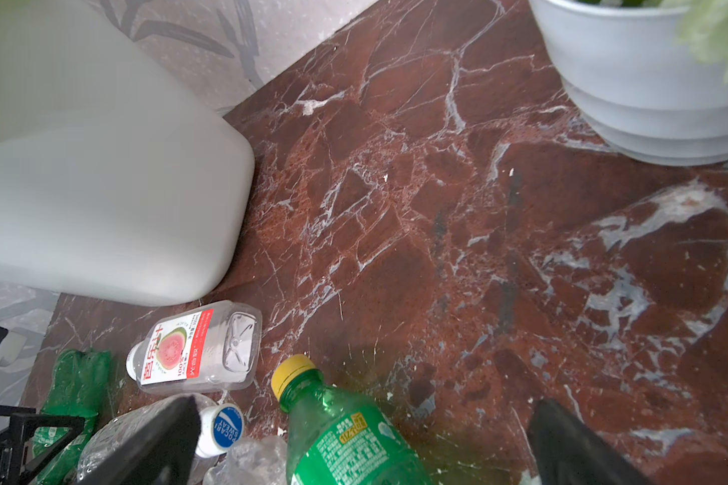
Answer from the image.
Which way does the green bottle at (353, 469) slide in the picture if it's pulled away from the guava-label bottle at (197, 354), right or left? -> right
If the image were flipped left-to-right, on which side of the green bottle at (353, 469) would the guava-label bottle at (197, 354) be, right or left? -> right
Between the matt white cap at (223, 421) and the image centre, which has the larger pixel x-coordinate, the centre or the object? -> the centre
